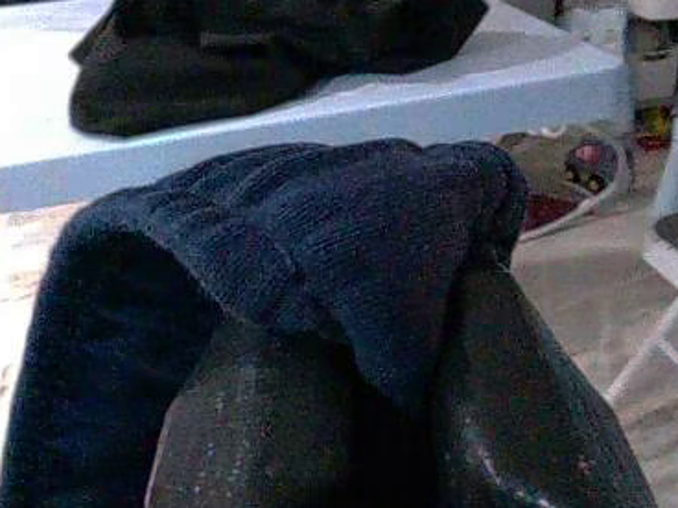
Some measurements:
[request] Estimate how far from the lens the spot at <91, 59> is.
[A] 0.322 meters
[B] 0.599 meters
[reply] B
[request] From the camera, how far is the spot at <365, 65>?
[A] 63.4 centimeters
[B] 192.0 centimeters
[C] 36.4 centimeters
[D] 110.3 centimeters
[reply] A
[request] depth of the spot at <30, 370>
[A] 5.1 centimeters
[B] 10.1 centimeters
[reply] B
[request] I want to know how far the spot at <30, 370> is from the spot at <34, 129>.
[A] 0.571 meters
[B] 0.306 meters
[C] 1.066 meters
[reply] A
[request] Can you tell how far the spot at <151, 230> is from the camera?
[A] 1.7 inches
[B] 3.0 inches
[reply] B
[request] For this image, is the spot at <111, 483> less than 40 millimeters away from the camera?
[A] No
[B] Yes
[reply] A
